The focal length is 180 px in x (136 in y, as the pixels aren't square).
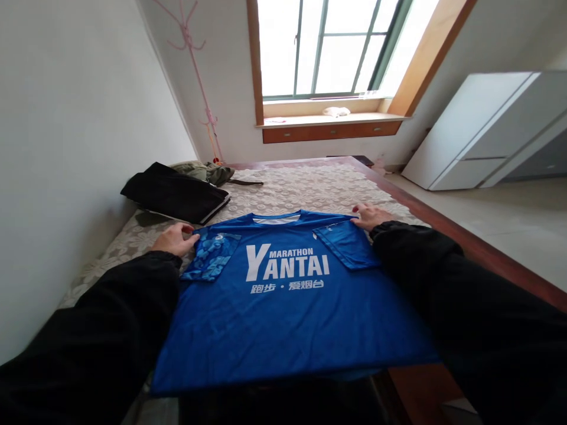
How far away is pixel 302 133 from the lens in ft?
6.54

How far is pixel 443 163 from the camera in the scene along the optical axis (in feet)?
6.57

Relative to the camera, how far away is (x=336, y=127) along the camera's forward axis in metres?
2.02

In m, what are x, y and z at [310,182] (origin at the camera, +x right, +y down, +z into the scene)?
(0.109, -0.172, 0.807)

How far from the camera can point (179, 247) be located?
1.279 feet

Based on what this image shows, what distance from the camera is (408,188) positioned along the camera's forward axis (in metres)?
2.48

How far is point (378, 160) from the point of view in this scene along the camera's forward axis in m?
2.44

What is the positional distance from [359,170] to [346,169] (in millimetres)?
61

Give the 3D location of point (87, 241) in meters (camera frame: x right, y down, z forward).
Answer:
(-0.530, 0.106, 0.445)

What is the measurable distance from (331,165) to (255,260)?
0.76 metres

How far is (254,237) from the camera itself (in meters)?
0.52

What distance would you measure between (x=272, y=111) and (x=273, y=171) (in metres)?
1.45

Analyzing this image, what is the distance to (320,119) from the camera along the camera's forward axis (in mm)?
1983

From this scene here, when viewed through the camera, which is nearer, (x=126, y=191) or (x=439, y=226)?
(x=126, y=191)

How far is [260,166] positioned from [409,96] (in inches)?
76.69

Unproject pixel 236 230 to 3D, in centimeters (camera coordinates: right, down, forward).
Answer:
(-14.2, 7.1, 53.4)

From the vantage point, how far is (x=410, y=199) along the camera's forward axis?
2.426ft

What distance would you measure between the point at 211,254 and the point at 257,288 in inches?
6.36

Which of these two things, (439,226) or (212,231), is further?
(439,226)

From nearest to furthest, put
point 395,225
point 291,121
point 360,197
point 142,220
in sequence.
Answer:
point 395,225
point 142,220
point 360,197
point 291,121

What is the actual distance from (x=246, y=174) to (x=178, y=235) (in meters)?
0.54

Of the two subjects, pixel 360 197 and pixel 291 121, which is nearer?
pixel 360 197

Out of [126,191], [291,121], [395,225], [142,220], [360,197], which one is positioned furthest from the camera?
[291,121]
